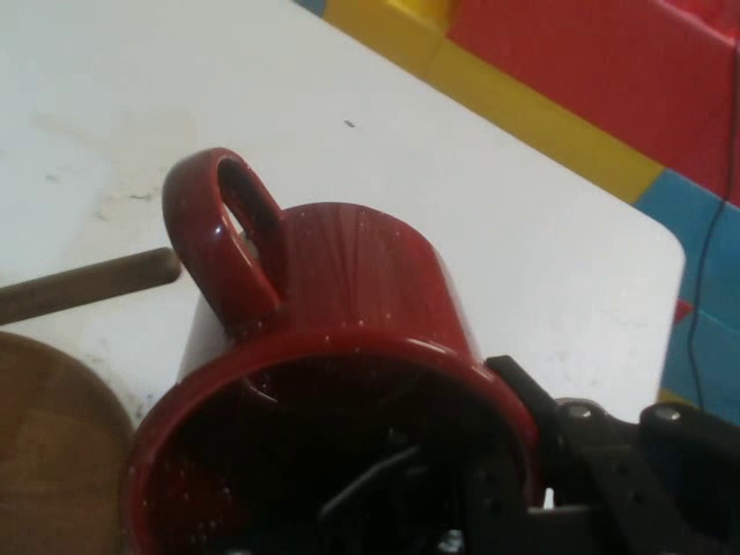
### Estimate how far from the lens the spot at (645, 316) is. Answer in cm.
The camera is 50.5 cm from the spot at (645, 316).

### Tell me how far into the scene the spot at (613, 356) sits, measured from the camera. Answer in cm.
About 46.9 cm.

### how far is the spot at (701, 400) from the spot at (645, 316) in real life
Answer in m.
Straight line: 0.689 m.

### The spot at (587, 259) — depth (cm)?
Close to 52.0 cm.

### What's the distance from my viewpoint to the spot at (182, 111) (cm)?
About 46.3 cm.

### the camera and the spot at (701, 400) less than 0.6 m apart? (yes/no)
No

